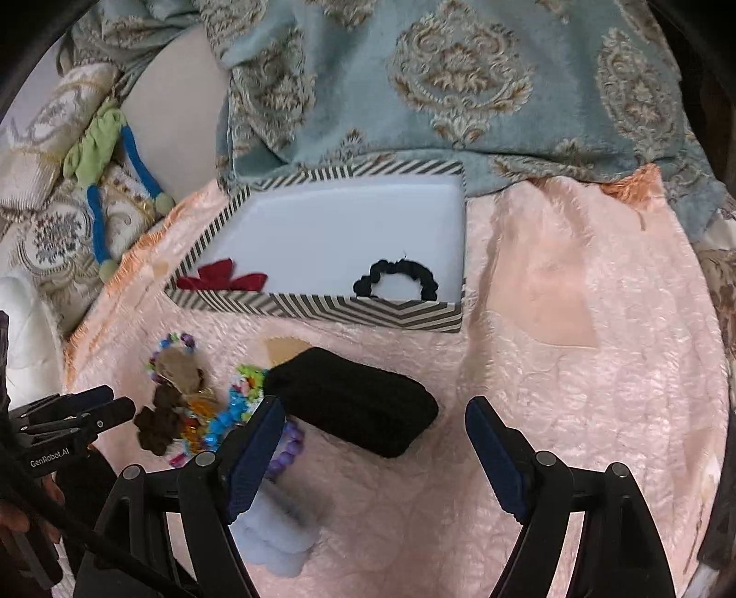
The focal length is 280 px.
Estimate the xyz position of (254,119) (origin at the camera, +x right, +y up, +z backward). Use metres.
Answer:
(-0.204, 0.363, -0.367)

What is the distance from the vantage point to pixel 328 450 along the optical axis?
170 mm

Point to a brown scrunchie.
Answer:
(159, 428)

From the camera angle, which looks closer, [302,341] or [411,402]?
[411,402]

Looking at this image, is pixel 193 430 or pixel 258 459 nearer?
pixel 258 459

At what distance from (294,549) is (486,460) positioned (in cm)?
10.5

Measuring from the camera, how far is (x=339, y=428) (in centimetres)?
15.8

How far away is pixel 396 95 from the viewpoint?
0.31m

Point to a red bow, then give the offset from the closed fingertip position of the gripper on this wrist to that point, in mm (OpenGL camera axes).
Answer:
(221, 278), offset (-173, 91, -162)

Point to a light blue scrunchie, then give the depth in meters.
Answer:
(276, 538), 0.108 meters

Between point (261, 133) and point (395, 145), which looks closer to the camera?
point (395, 145)

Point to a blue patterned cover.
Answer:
(460, 83)

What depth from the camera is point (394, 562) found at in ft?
0.39

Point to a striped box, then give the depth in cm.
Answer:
[322,308], 22.0 cm

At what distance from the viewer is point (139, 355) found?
0.860 feet

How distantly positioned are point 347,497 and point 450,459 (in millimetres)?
65

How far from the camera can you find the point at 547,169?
267mm

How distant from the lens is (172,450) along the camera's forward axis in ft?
0.61

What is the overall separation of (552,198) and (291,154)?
432mm

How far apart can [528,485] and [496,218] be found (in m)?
0.28

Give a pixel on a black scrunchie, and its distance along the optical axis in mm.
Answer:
(396, 276), 246 mm

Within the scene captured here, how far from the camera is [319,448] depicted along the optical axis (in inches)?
6.77

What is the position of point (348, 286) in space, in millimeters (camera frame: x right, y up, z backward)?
(-20, 36, -256)
